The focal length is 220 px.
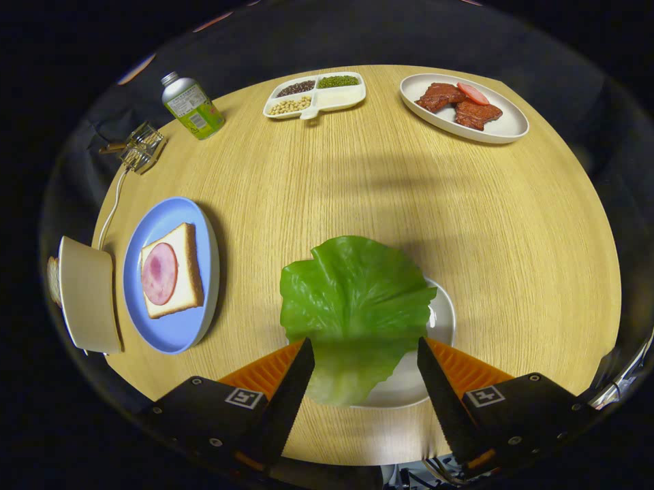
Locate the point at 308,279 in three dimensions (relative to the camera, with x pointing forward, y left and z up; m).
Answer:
(0.166, 0.014, -0.029)

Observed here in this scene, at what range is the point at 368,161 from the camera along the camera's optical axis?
222 mm

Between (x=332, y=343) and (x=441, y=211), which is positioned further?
(x=441, y=211)

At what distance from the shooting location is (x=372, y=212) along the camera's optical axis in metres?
0.203

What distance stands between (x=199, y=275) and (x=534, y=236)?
1.175ft

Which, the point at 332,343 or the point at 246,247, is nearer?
the point at 332,343

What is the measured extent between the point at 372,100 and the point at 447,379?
363 millimetres

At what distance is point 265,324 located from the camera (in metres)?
0.192

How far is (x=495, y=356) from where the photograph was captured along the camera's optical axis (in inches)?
5.24

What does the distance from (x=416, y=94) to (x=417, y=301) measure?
1.035 ft

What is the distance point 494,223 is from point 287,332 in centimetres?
22.0

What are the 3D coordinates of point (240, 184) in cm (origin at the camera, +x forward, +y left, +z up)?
(25.3, 11.0, 8.5)

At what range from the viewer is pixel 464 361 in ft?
0.291

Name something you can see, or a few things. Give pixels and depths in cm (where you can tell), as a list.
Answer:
- small clear holder (144, 146)
- green bottle (191, 105)
- wooden table (346, 176): 22.2 cm
- beige toaster (88, 296)
- large green lettuce leaf (355, 300): 15.4 cm
- white oval plate (501, 129): 19.5 cm

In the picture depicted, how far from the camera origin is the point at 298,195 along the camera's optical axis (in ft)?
0.744

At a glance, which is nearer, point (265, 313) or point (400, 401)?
point (400, 401)

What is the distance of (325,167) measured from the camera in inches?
9.10

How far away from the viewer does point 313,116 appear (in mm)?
232
